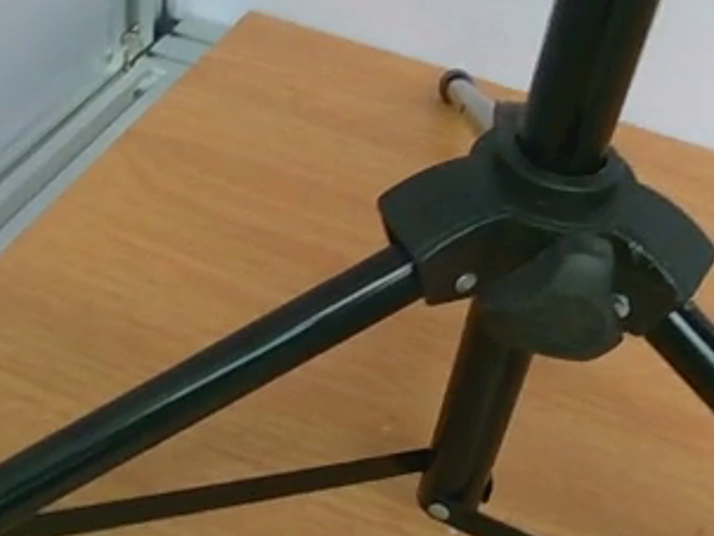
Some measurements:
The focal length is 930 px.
the point at (15,15) range from camera	452 mm
lens-to-point at (589,308) distance	185 mm
range to the point at (152,334)	354 mm
front-most of the point at (582,303), the point at (691,36)	the point at (582,303)
estimated 3D distance, the point at (152,334) to the point at (17,15)	201 mm
farther item, the point at (176,409) vs the point at (17,15)	the point at (17,15)
